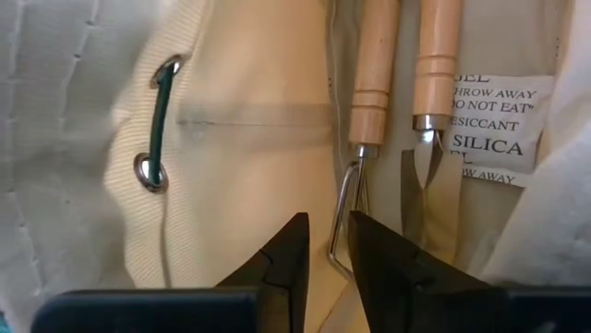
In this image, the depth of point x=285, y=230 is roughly 89 mm.
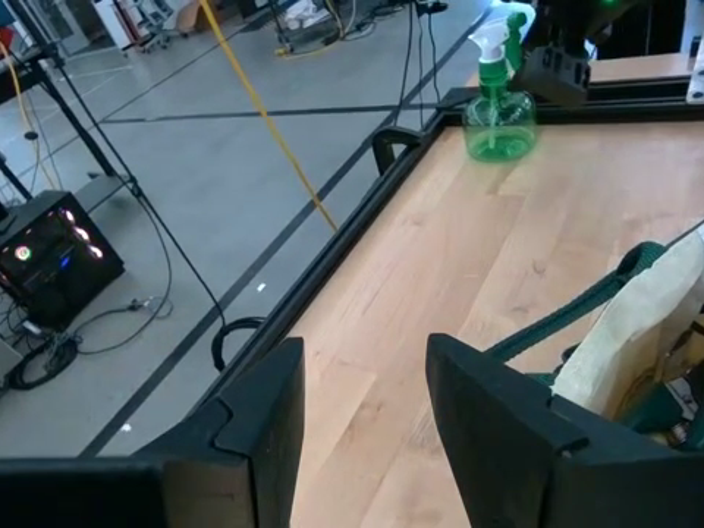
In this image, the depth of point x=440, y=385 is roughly 97 mm.
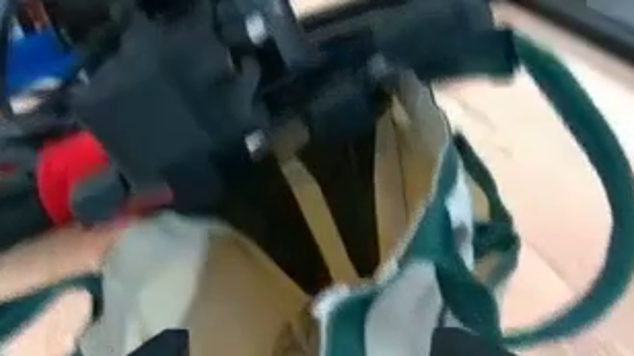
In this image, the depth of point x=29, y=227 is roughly 461 mm.
